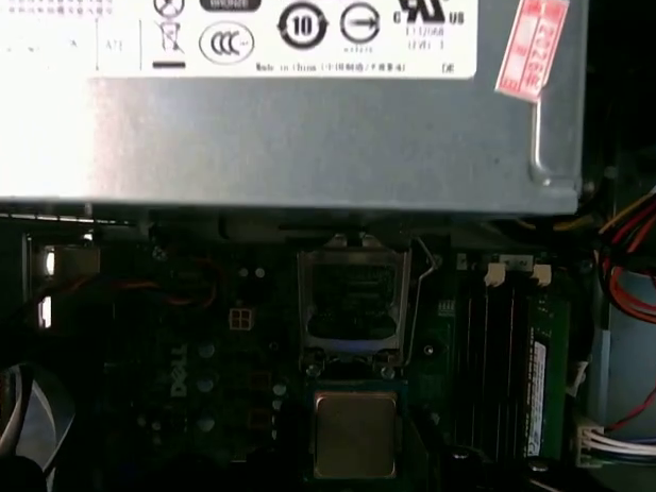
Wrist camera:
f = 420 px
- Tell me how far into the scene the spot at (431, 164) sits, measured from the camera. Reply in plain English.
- 6.1 centimetres from the camera.
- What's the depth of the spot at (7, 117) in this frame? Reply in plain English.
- The camera is 6.1 centimetres from the spot at (7, 117).
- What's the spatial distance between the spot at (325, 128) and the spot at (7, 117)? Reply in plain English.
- 4.6 centimetres or so.
